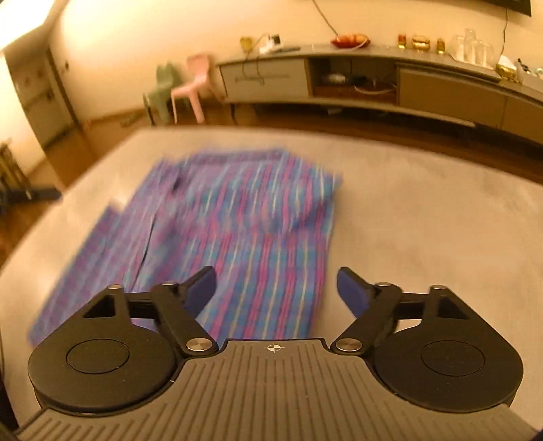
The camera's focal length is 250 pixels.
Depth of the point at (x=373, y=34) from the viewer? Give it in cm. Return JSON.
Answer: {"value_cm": 116.4}
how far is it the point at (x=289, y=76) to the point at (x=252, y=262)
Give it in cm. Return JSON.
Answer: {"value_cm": 135.7}
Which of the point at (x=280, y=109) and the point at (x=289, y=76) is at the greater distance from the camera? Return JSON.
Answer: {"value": "point at (x=280, y=109)"}
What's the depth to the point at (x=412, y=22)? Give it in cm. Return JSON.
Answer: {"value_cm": 97.5}
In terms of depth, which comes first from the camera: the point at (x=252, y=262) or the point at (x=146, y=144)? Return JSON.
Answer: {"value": "point at (x=252, y=262)"}
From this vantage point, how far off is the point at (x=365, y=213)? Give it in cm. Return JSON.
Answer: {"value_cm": 29.7}
